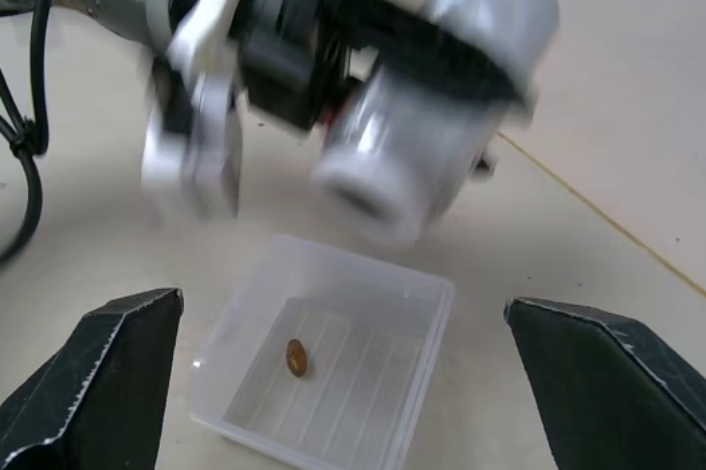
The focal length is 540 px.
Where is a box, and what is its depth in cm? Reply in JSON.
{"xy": [407, 290], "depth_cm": 30.2}
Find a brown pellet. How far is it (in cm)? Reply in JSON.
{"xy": [295, 357], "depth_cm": 27.5}
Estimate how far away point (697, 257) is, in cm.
31.0
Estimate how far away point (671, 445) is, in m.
0.062
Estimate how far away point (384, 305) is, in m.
0.299
